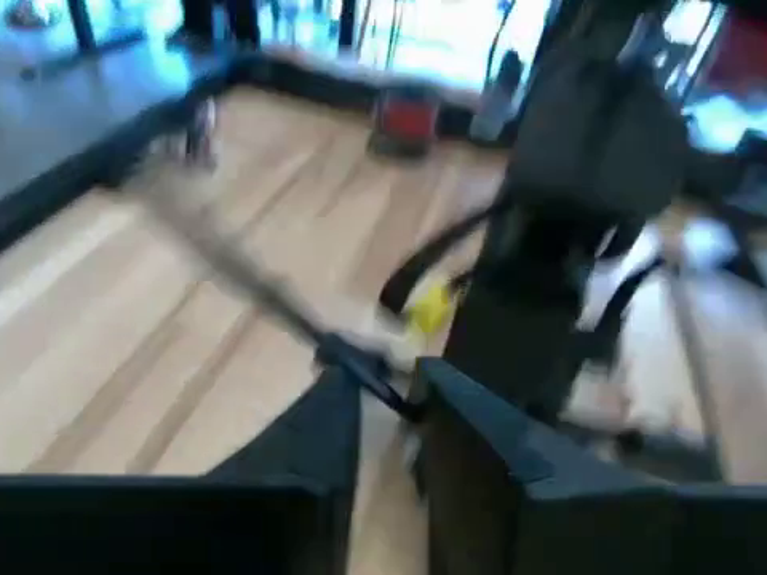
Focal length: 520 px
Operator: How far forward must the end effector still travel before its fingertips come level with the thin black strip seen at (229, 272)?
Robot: 26.1 centimetres
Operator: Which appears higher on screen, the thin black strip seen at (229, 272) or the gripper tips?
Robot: the thin black strip seen at (229, 272)
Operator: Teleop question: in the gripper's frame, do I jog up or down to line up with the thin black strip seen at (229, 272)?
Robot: down
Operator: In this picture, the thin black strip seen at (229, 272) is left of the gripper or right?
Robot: left
